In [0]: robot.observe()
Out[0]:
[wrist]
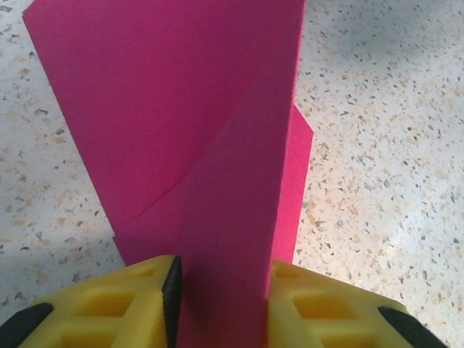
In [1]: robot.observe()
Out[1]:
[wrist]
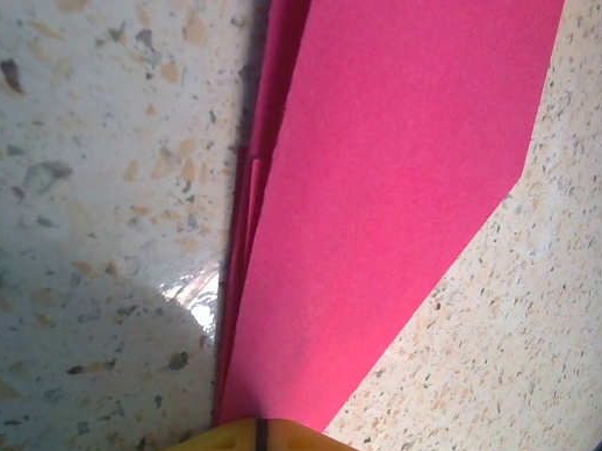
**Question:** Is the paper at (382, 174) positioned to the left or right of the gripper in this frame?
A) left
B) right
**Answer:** B) right

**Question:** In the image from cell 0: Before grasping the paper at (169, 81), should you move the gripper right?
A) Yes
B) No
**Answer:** B) No

